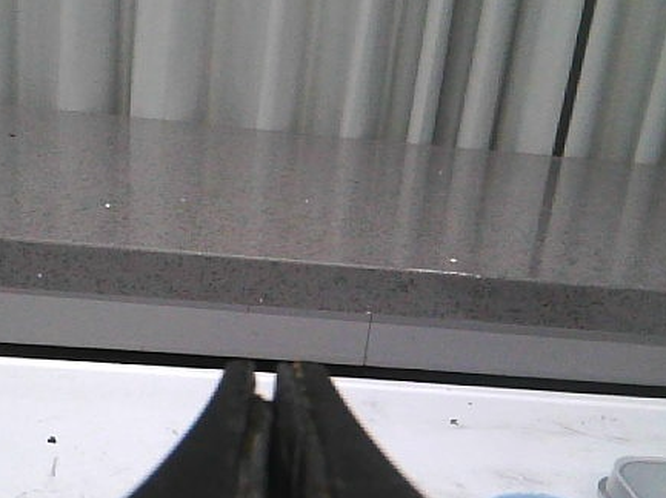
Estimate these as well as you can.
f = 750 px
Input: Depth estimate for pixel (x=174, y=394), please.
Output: 54.7 centimeters
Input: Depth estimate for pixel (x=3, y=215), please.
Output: 59.1 centimeters
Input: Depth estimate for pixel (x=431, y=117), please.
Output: 112.3 centimeters
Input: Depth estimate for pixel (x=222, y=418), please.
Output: 10.1 centimeters
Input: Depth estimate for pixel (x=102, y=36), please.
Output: 104.4 centimeters
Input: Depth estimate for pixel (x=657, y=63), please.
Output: 117.2 centimeters
